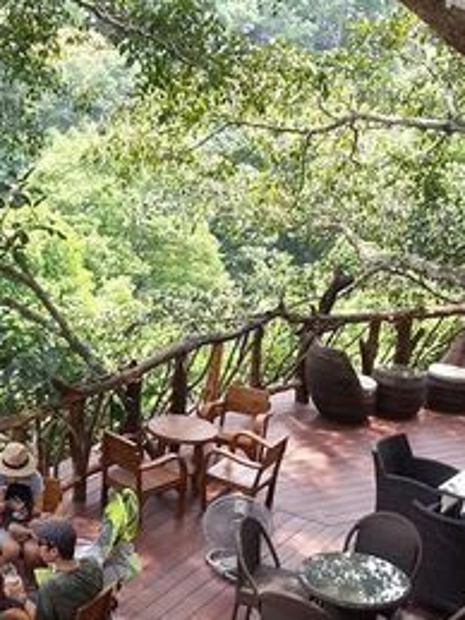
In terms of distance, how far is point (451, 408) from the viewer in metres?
10.7

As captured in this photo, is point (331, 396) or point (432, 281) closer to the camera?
point (331, 396)

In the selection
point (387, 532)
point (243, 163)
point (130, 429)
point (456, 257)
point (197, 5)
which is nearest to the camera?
point (387, 532)

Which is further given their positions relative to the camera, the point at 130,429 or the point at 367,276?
the point at 367,276

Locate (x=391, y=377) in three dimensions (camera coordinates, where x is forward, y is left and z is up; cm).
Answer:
(1030, -143, -61)

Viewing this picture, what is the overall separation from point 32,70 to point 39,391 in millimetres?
3539

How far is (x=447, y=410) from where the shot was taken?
10.7 m

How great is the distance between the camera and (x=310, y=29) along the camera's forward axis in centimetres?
2972

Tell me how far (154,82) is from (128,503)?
3966 millimetres

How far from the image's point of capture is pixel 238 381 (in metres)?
10.4

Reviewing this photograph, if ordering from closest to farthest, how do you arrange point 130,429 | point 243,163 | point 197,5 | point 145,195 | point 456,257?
point 130,429
point 197,5
point 456,257
point 243,163
point 145,195

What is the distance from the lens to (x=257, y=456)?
7966 mm

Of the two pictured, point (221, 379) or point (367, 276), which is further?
point (367, 276)

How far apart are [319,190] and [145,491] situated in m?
8.88

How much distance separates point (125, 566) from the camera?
5.67m

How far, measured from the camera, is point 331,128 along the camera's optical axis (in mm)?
13521

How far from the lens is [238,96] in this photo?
1147 cm

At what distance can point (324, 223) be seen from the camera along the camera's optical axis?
16038mm

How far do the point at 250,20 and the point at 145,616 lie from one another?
2771cm

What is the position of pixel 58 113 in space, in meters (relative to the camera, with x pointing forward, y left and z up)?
(29.81, 4.49, 5.03)

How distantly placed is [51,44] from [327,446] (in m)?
4.14

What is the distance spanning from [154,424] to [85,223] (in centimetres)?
1458

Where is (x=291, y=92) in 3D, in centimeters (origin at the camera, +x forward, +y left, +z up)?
(1093, -54, 201)
